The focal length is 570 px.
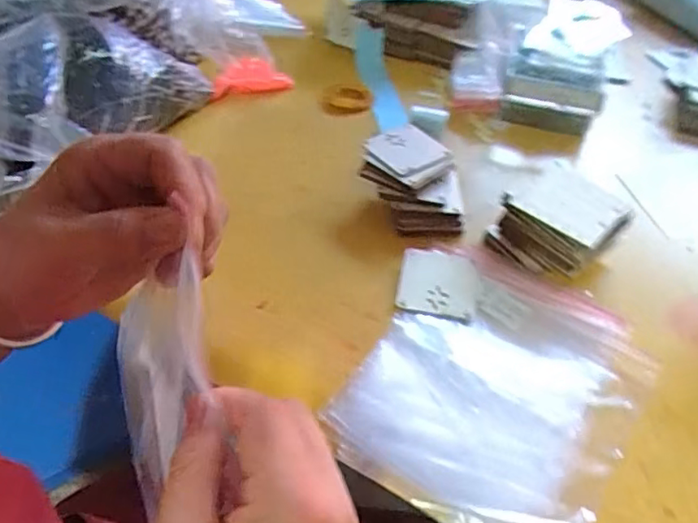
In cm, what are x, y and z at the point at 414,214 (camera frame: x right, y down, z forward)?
(6.7, -4.8, 59.7)

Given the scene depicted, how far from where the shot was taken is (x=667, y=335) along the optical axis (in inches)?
20.27

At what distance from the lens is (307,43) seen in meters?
0.829

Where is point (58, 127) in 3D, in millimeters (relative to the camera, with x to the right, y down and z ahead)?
(-270, -124, 536)

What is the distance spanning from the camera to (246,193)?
637 millimetres

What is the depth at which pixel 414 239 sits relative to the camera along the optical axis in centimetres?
59.1

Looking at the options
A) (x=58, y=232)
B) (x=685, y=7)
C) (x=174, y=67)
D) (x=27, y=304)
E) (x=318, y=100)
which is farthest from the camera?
(x=685, y=7)

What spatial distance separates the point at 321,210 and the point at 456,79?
0.285 m

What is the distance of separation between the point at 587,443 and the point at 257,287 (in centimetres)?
31.8

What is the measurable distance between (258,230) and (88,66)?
268mm

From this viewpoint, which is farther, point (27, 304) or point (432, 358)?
point (432, 358)

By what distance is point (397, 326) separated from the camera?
0.515 m

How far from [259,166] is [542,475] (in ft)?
1.483

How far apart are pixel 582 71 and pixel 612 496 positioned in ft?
1.815

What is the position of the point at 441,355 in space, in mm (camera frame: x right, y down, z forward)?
(81, 82, 497)

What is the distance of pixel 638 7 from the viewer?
101.8 centimetres

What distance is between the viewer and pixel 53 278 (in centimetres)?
27.9

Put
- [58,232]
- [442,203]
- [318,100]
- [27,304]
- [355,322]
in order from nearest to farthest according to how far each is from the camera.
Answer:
[58,232]
[27,304]
[355,322]
[442,203]
[318,100]

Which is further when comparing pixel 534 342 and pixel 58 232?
pixel 534 342

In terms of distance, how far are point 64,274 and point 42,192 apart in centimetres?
4.0

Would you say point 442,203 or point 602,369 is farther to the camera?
point 442,203

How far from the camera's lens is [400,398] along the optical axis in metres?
0.467

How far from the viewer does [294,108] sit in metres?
0.760
